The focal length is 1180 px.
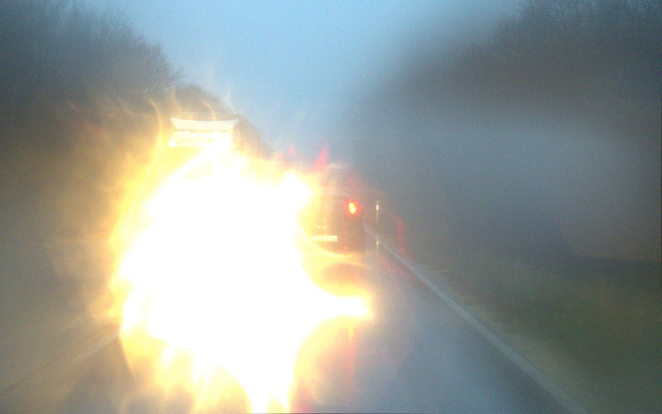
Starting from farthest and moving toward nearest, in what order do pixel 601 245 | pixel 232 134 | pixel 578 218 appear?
1. pixel 232 134
2. pixel 578 218
3. pixel 601 245

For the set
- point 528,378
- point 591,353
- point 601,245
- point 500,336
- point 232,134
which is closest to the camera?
point 528,378

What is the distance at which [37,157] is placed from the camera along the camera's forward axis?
41369 mm

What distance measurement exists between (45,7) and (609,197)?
19.2 metres

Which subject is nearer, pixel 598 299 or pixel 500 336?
pixel 500 336

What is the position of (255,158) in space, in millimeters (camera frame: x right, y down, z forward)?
(-2703, -1618, 43435)

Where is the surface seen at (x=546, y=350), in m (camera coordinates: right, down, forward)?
(2.05, 1.38, 11.12)

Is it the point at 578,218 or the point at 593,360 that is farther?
the point at 578,218

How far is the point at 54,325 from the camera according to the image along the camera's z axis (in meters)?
12.8

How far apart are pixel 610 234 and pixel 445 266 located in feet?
30.6

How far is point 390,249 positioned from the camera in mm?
23137

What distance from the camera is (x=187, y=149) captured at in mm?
41108

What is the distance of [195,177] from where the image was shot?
40.8 meters

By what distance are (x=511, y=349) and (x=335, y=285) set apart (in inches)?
475

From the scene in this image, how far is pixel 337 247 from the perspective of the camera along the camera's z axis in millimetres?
23158

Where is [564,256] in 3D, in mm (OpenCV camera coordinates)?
(5063, 1143, 25382)

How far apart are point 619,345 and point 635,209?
1625 cm

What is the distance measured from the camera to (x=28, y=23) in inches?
1537

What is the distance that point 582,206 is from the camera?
32060mm

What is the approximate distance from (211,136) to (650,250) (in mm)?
18397

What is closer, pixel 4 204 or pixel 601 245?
pixel 601 245

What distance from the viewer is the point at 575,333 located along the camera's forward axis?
1222cm

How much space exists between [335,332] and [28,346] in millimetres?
12544
